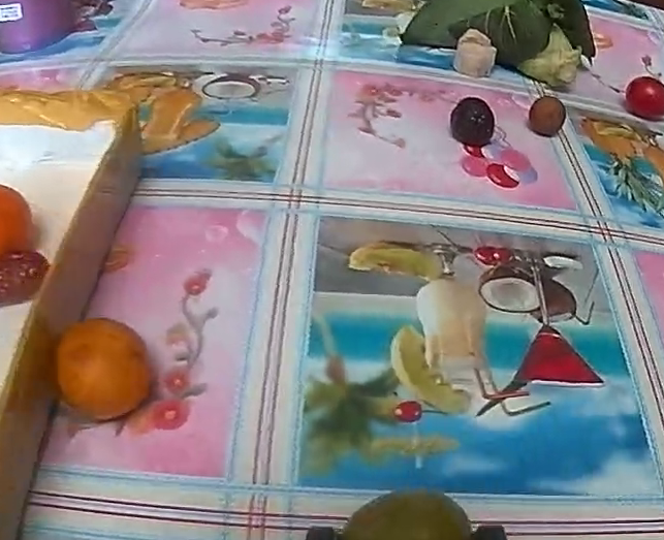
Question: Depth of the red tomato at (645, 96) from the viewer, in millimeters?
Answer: The depth is 379 mm.

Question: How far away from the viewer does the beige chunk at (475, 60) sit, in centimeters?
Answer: 39.1 cm from the camera.

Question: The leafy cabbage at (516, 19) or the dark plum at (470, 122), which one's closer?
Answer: Closer: the dark plum

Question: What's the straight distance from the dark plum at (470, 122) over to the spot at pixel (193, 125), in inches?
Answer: Just about 5.7 in.

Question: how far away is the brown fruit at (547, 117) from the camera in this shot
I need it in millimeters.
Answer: I'd say 339 mm.

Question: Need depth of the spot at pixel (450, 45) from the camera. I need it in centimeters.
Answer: Around 42.6 cm.

